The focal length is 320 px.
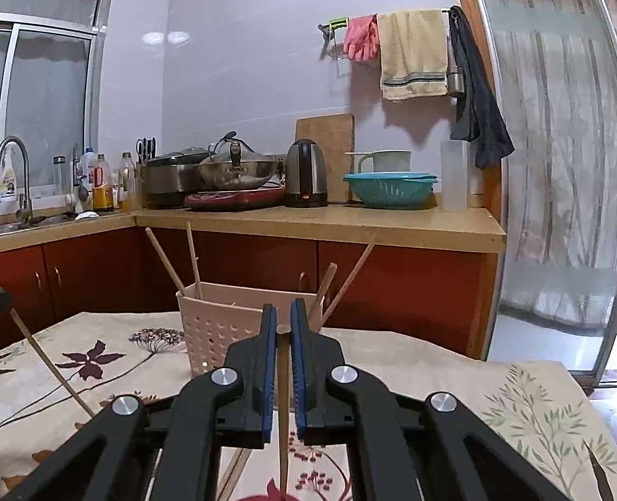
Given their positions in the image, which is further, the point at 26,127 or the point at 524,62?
the point at 26,127

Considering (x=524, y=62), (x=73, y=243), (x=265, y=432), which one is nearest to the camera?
(x=265, y=432)

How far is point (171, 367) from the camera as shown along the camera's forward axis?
0.461 metres

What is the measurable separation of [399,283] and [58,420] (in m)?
0.662

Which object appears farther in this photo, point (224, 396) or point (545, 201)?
point (545, 201)

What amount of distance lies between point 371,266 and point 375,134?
0.691m

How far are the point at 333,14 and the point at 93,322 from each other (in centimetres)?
143.1

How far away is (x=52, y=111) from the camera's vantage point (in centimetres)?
121.8

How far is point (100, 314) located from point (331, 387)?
0.759m

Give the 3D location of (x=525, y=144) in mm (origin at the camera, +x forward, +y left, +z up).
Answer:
(1060, -924, 425)

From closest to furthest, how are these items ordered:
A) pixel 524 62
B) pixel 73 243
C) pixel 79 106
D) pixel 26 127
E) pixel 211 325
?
pixel 211 325 < pixel 73 243 < pixel 524 62 < pixel 26 127 < pixel 79 106

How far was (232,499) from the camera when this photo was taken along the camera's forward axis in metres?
0.234

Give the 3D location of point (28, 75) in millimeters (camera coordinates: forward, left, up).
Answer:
(1024, 1504, 938)

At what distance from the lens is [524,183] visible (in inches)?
43.18

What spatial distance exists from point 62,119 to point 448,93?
1903 mm

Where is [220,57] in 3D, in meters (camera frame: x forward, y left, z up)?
(1.412, 0.448, 1.015)

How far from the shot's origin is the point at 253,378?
79 millimetres

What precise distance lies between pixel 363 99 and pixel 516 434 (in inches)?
47.05

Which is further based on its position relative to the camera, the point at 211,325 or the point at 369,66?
the point at 369,66

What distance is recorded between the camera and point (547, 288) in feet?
3.635

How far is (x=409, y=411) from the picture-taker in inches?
2.73

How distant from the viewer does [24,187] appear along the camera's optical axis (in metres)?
0.932

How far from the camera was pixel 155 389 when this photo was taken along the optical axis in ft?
1.314
